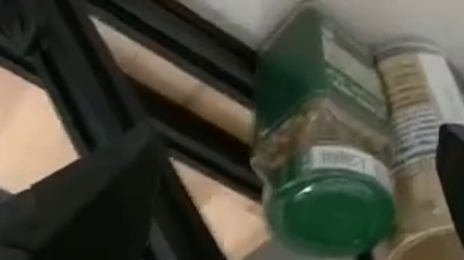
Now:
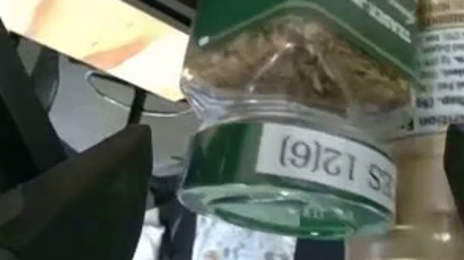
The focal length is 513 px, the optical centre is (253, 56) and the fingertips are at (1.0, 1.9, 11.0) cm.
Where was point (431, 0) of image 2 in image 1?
[395, 98]
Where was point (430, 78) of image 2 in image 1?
[405, 135]
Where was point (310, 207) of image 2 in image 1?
[346, 186]
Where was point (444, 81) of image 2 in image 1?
[416, 134]
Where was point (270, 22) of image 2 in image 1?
[303, 106]
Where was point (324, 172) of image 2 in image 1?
[348, 165]
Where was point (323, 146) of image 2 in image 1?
[345, 153]
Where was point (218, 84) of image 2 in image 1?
[275, 155]
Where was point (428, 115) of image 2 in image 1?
[409, 154]
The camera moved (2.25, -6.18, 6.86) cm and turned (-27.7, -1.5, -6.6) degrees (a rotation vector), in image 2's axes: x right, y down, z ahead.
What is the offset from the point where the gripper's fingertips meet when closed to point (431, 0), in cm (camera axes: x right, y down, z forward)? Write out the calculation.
Match in image 1: (395, 98)
Lens distortion: small
With the camera's turn undone = (395, 98) rotated by (27.7, 1.5, 6.6) degrees = (430, -143)
Disparity in y = -143 - 0 = -143 px
Pixels from centre = -143 - 56 = -199 px
Depth = (focal length * move down - pixels from centre * move ahead) / disparity = (513 * (-6.18) - (-199) * 6.86) / (-143) = (-3170.34 - (-1365.14)) / (-143) = -1805.2 / (-143) = 12.6 cm
Right of the camera = (x - centre x) * depth / focal length = (431 - 253) * 12.6 / 513 = 4.4 cm
Down from the camera = (y - centre y) * depth / focal length = (0 - 56) * 12.6 / 513 = -1.4 cm
Offset = (right, down, depth) - fingertips = (4.4, -1.4, 12.6) - (1.0, 1.9, 11.0) = (3.4, -3.3, 1.6) cm
Between the fingers? no
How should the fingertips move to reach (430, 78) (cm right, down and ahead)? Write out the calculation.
Match in image 1: (405, 135)
Lens distortion: small
With the camera's turn undone = (405, 135) rotated by (27.7, 1.5, 6.6) degrees = (430, -101)
Disparity in y = -101 - 78 = -179 px
Pixels from centre = -101 - 56 = -157 px
Depth = (focal length * move down - pixels from centre * move ahead) / disparity = (513 * (-6.18) - (-157) * 6.86) / (-179) = (-3170.34 - (-1077.02)) / (-179) = -2093.32 / (-179) = 11.7 cm
Right of the camera = (x - centre x) * depth / focal length = (430 - 253) * 11.7 / 513 = 4.0 cm
Down from the camera = (y - centre y) * depth / focal length = (78 - 56) * 11.7 / 513 = 0.5 cm
Offset = (right, down, depth) - fingertips = (4.0, 0.5, 11.7) - (1.0, 1.9, 11.0) = (3.0, -1.4, 0.7) cm
Between the fingers? maybe
